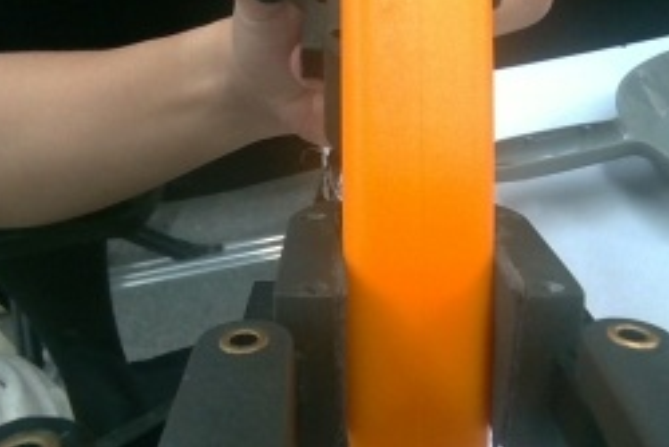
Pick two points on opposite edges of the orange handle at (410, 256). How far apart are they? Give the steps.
Real span ~ 2.2 cm
Opposite edges: (343, 256), (493, 256)
Span in the image = 493 - 343 = 150 px
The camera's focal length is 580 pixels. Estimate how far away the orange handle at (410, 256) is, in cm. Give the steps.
Distance = focal length * real span / span in the image = 580 * 2.2 / 150 = 8.5 cm
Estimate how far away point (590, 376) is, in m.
0.070
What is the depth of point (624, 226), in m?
0.318
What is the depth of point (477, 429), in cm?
8.8
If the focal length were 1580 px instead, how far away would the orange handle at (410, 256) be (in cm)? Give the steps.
Distance = focal length * real span / span in the image = 1580 * 2.2 / 150 = 23.2 cm
